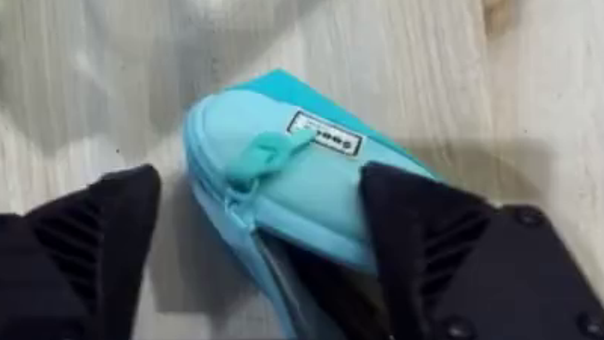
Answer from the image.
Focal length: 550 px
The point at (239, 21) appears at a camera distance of 11.3 inches.
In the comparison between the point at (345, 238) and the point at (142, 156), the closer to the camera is the point at (345, 238).
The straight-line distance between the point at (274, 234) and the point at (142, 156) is 4.5 inches.
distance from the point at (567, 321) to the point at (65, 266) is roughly 5.1 inches
